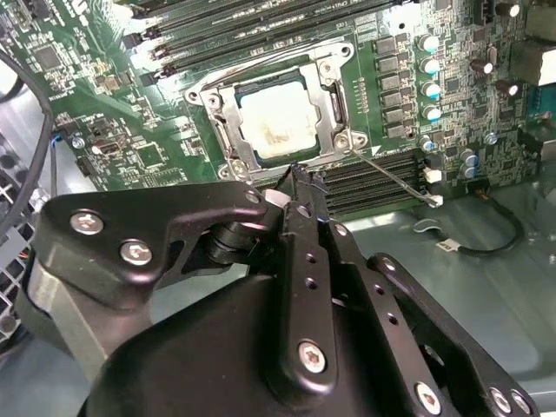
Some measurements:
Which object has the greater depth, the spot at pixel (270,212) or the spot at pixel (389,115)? the spot at pixel (389,115)
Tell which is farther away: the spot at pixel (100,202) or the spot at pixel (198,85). the spot at pixel (198,85)
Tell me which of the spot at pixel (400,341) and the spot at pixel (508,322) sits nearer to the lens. the spot at pixel (400,341)
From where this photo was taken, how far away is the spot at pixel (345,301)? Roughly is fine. 95 mm
